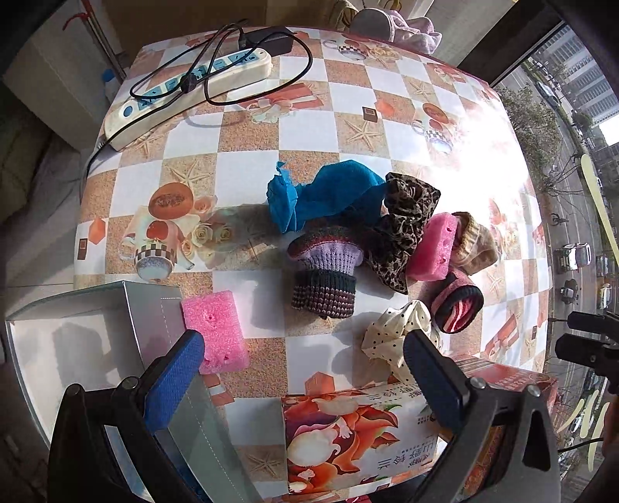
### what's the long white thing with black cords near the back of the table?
it's a power strip.

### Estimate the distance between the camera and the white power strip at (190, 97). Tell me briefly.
20.3 centimeters.

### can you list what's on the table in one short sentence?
there's a power strip with cords, a blue cloth, a leopard-print fabric piece, some knit items, pink sponge-like blocks, a polka dot cloth, an open box and a floral box.

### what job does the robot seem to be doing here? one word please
sorting

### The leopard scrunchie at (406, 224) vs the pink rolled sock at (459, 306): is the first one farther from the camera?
No.

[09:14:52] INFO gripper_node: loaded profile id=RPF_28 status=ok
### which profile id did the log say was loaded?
the loaded profile id was RPF_28.

